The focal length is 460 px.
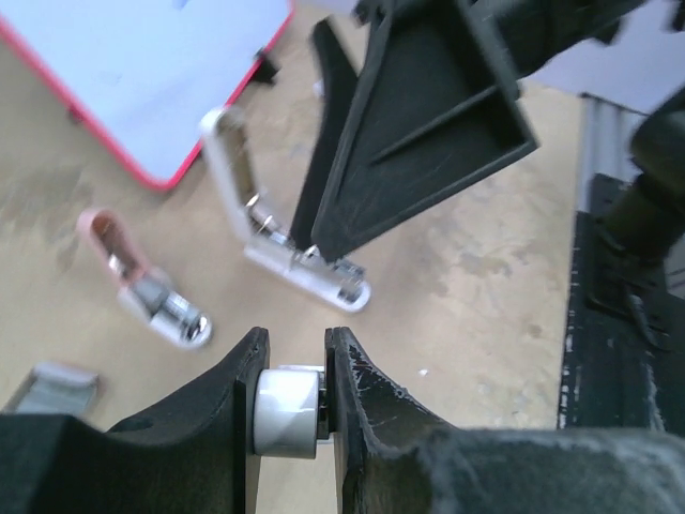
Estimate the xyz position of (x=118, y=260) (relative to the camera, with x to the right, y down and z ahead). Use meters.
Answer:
(-0.145, 0.003, 0.292)

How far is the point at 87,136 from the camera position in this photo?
1.389 ft

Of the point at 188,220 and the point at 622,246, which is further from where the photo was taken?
the point at 622,246

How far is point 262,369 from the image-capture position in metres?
0.115

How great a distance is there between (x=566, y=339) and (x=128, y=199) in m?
0.377

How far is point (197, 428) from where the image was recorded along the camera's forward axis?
6.7 centimetres

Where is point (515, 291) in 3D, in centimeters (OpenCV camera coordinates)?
(14.6, 3.0, 39.4)

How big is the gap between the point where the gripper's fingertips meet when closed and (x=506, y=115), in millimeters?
98

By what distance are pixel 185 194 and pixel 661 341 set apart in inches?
16.31

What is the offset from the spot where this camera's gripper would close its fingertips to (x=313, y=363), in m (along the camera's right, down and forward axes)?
(-0.008, 0.047, 0.168)

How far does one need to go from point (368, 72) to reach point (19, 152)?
15.12 inches

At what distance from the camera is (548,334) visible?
0.370 meters

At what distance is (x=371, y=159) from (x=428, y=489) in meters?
0.132

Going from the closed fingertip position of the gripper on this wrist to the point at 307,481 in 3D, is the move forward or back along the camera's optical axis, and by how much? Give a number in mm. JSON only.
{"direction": "forward", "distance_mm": 118}

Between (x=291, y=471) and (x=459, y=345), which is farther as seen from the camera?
(x=459, y=345)

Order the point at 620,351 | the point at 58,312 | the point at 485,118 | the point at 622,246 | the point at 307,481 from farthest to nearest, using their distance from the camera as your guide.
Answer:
the point at 622,246
the point at 620,351
the point at 58,312
the point at 307,481
the point at 485,118

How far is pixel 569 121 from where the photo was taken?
60.8cm

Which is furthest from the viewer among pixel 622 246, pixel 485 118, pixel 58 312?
pixel 622 246

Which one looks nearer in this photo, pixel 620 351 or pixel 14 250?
pixel 14 250

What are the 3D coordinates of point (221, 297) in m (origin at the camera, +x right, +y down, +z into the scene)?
(-0.090, 0.030, 0.336)

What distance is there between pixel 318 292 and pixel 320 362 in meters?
0.053

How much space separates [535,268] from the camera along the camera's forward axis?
0.417 meters

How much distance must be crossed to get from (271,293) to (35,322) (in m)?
0.159

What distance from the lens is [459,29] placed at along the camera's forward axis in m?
0.149

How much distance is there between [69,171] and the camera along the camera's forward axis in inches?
15.38

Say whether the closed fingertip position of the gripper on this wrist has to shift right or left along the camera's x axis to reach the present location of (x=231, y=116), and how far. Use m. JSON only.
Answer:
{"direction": "left", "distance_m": 0.059}

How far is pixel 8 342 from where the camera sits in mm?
284
